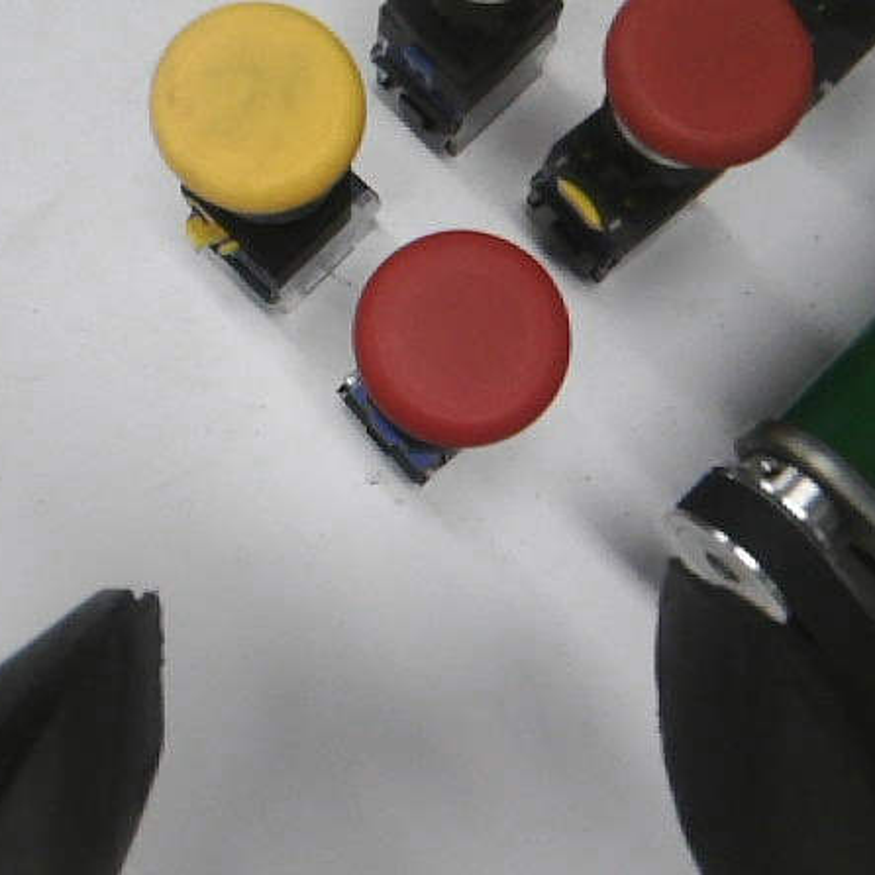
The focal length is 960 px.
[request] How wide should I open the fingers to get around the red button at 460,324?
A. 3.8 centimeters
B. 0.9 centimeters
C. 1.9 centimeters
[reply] A.
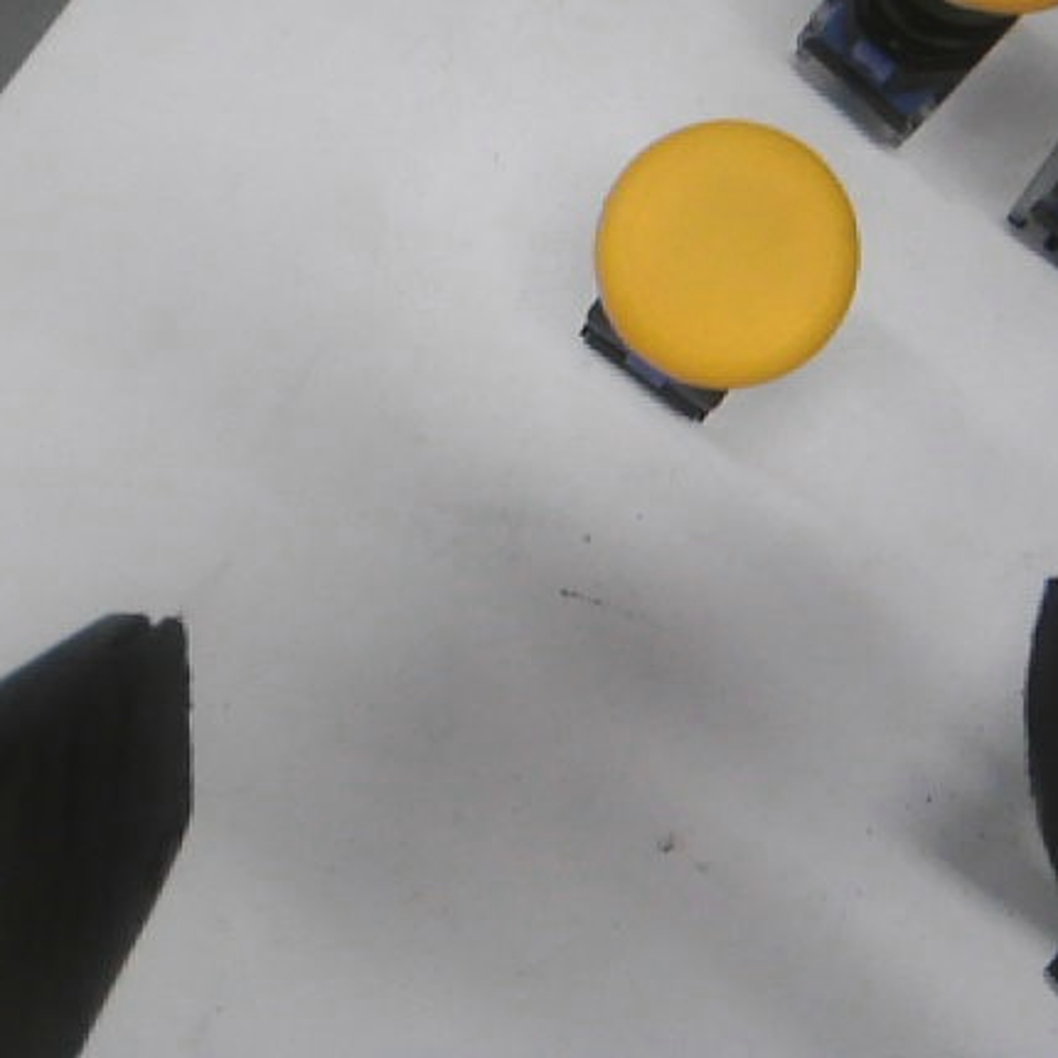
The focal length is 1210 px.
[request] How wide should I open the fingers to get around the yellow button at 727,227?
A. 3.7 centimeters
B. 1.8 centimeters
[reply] A.
